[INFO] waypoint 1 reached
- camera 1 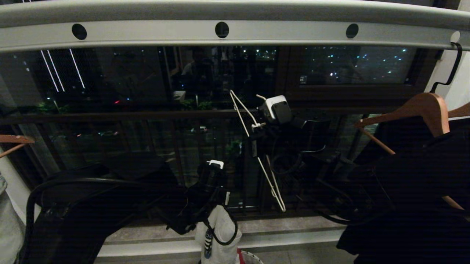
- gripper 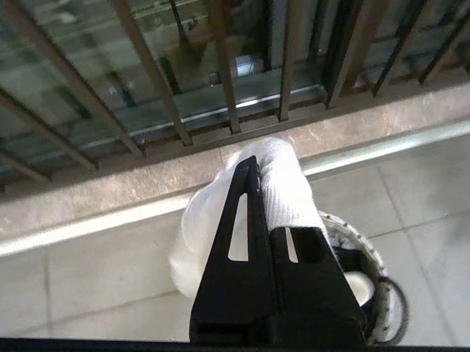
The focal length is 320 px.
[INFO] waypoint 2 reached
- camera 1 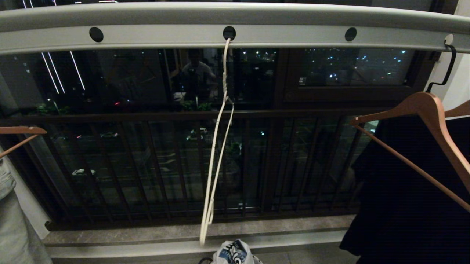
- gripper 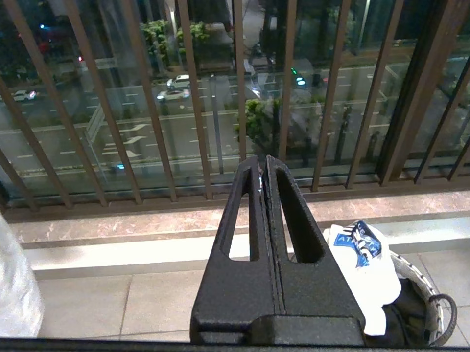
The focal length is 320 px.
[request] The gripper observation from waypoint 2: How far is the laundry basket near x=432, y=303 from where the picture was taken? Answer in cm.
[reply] 82.3 cm
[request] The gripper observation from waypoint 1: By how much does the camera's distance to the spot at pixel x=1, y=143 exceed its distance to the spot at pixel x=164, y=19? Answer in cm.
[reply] 18.9 cm
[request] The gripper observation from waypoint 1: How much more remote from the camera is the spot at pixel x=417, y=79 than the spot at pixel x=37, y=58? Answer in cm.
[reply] 29.8 cm
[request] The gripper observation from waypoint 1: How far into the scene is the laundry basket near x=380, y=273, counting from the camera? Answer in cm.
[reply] 70.5 cm
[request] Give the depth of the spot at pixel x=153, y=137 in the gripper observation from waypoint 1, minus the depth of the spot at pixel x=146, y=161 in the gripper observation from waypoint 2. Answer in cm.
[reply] -28.6 cm
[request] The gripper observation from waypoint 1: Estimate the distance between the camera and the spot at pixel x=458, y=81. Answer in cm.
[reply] 86.8 cm
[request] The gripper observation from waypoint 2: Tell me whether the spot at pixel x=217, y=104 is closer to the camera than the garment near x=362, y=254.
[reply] No
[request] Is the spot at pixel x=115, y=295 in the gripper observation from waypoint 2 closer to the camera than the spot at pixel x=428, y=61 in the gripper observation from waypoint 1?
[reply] No
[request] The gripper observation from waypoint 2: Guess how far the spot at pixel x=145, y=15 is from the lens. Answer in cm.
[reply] 80.0 cm
